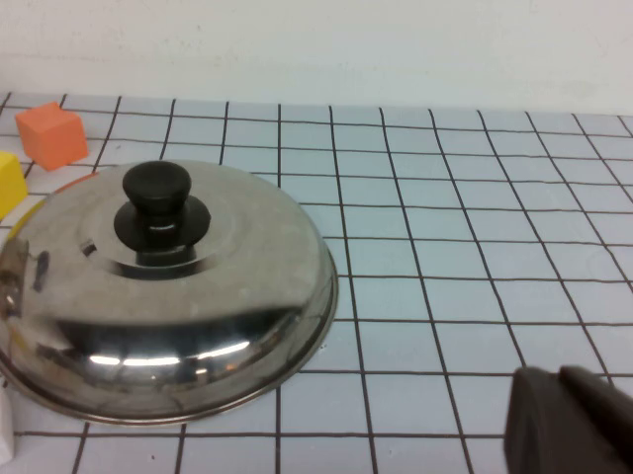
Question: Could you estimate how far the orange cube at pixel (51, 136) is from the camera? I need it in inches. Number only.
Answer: 18.0

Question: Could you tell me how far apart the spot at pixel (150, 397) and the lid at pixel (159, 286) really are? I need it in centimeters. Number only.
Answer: 5.7

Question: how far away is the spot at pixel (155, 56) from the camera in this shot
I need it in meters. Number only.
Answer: 0.542

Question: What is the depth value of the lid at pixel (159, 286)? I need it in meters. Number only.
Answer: 0.318

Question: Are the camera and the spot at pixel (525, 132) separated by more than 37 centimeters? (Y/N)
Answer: Y

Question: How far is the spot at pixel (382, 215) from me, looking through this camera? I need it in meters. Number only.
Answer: 0.464

